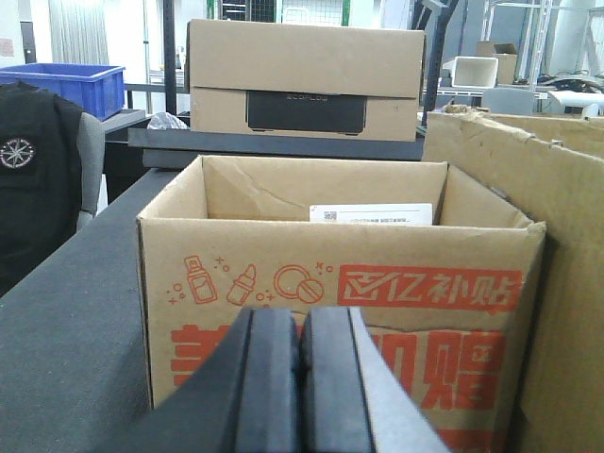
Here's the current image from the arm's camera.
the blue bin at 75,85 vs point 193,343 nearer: Point 193,343
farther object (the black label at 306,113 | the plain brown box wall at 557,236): The black label
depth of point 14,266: 105.4 cm
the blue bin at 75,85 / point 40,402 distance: 141.5 cm
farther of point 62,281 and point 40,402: Point 62,281
